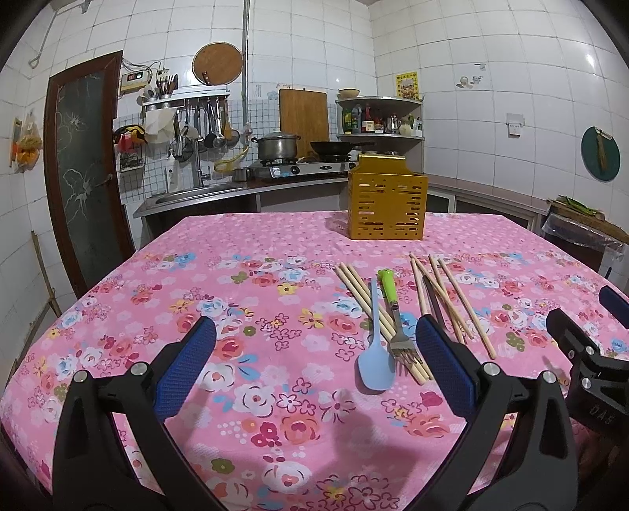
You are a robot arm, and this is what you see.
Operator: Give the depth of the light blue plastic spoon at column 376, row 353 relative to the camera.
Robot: 19.6 cm
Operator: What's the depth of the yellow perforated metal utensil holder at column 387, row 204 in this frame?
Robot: 44.0 cm
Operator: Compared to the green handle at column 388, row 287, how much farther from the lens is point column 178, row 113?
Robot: 92.0 cm
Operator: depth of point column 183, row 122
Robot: 125.2 cm
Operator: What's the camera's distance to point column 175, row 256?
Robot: 39.3 cm
